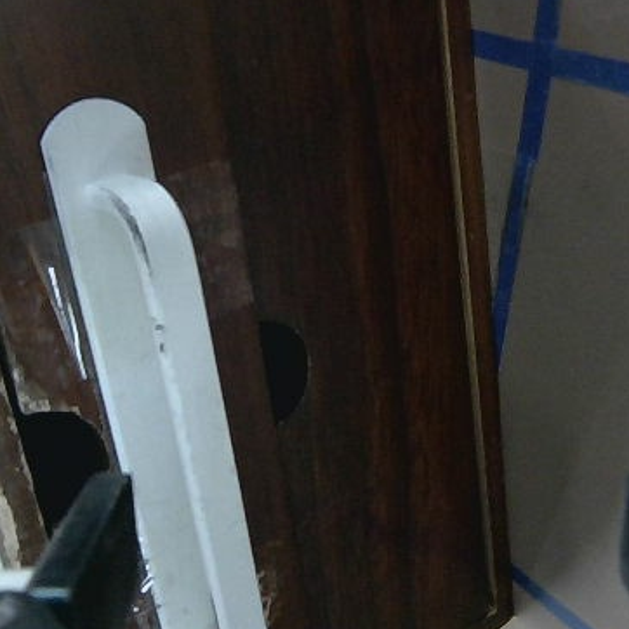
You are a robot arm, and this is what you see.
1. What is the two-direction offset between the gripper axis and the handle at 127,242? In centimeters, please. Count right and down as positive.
-6.5, -3.6
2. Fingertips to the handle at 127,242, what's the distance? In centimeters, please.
10.1
